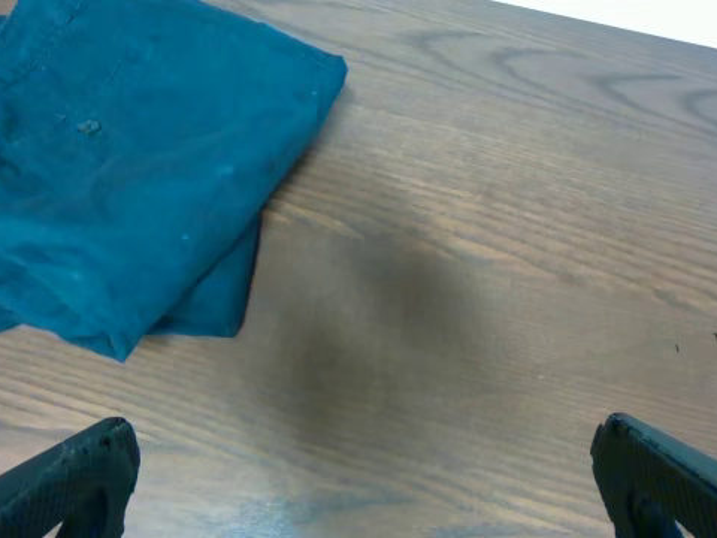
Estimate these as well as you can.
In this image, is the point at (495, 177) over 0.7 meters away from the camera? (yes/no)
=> No
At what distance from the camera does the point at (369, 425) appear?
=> Approx. 0.327 meters
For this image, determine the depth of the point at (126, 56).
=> Approx. 0.371 meters
